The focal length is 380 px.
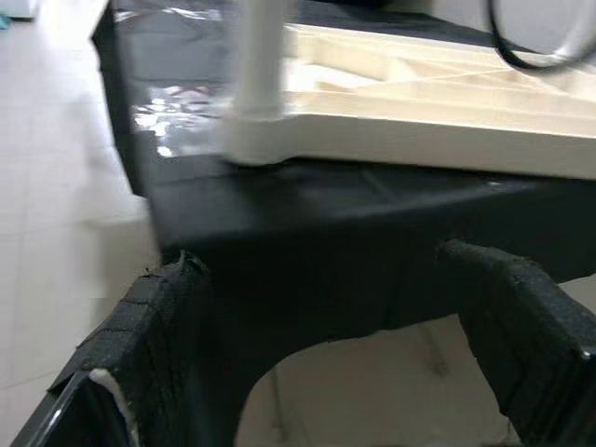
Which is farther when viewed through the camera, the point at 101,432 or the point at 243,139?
the point at 243,139

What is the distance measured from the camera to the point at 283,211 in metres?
0.225

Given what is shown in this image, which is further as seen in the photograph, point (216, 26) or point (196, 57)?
point (216, 26)

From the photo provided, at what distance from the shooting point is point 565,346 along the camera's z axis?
61mm

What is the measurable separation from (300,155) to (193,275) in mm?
189

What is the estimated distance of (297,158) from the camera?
27.4 centimetres

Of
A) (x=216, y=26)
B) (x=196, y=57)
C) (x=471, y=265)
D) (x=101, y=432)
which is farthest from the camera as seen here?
(x=216, y=26)

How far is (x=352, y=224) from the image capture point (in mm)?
225

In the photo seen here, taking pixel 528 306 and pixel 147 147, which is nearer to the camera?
pixel 528 306

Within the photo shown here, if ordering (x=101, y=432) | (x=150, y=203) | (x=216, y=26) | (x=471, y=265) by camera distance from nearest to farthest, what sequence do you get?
(x=101, y=432) → (x=471, y=265) → (x=150, y=203) → (x=216, y=26)

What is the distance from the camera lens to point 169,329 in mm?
77

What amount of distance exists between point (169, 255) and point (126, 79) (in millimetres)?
252

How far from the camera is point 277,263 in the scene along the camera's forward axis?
216 millimetres

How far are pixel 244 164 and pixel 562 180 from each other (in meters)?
0.237

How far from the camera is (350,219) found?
0.742 feet

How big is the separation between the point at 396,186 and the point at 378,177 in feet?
0.049

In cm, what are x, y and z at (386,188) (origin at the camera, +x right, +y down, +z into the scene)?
(5.9, -2.3, 25.4)

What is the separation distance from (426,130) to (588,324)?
21.3 centimetres

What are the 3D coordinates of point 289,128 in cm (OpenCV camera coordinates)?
(-0.6, -6.3, 25.2)

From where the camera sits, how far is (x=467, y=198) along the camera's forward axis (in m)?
0.248

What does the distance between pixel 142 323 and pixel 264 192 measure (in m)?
0.173

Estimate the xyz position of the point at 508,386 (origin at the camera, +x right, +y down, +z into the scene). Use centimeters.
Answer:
(4.2, 3.2, 7.4)

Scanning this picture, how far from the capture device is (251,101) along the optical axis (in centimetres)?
23.6
